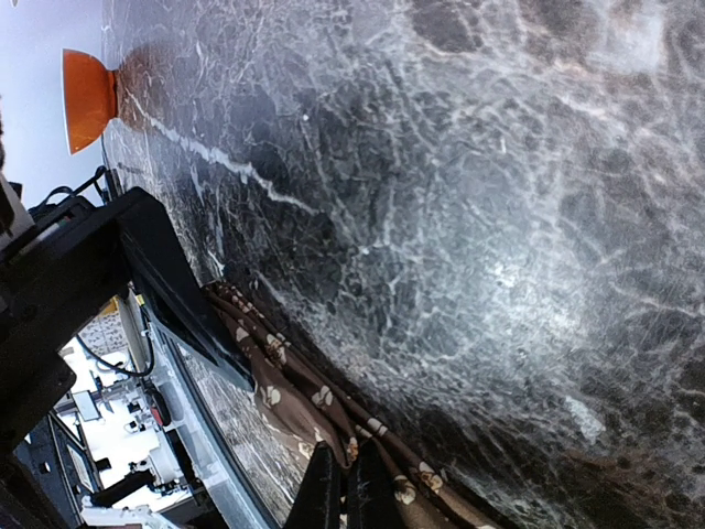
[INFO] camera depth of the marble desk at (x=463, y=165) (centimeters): 5.3
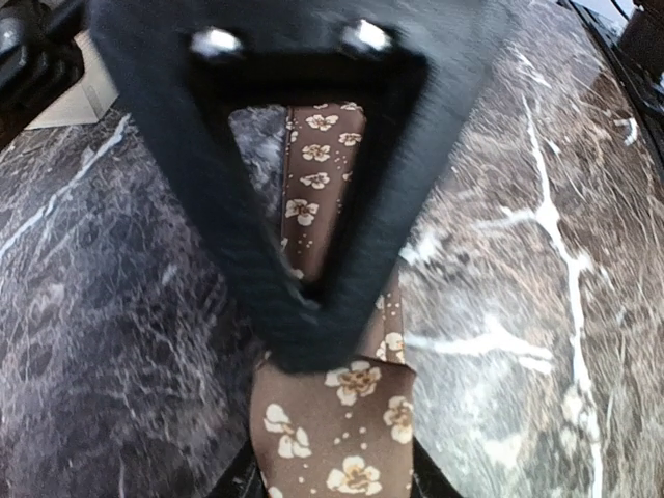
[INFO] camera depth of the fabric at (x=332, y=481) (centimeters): 5.7
